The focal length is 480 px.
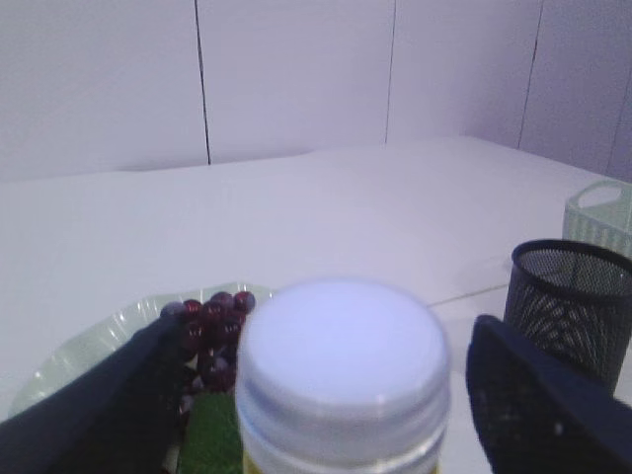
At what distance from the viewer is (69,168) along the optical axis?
2.634ft

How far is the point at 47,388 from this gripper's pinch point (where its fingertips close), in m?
0.256

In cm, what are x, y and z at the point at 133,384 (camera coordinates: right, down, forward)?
(-3.4, 3.0, 9.1)

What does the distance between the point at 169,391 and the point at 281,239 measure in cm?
48.1

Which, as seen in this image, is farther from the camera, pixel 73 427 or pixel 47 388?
pixel 47 388

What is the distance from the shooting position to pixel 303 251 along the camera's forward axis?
56.0 cm

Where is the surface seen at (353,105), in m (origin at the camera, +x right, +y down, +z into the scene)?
(0.071, -0.225, 0.947)

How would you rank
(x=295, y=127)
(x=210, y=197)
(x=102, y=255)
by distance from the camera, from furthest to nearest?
1. (x=295, y=127)
2. (x=210, y=197)
3. (x=102, y=255)

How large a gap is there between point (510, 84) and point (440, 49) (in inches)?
7.74

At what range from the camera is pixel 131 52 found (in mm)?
765

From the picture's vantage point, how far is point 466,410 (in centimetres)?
33.9

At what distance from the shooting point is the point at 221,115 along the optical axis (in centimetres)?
86.0

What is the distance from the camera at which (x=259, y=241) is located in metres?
0.584

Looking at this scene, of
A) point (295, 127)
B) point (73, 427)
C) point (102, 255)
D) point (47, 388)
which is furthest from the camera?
point (295, 127)

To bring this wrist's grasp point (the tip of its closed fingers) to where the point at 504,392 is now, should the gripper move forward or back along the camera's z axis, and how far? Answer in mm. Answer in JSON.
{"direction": "back", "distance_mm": 21}

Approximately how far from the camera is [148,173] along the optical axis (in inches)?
32.74

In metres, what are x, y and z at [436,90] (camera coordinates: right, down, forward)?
(0.247, -0.267, 0.998)

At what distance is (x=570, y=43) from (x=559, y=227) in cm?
62.4

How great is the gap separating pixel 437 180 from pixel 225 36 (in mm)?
426

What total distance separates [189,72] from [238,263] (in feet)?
1.375

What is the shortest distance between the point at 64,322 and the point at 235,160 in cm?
52.4

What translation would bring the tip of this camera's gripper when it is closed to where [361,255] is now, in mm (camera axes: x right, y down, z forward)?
(50, 8, 432)

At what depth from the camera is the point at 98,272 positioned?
51.2cm

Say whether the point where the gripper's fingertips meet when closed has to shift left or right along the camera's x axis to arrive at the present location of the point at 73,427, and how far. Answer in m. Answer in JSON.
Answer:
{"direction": "left", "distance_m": 0.038}

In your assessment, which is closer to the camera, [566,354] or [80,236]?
[566,354]

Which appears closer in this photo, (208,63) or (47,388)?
(47,388)

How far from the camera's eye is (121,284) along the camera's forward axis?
48.7cm
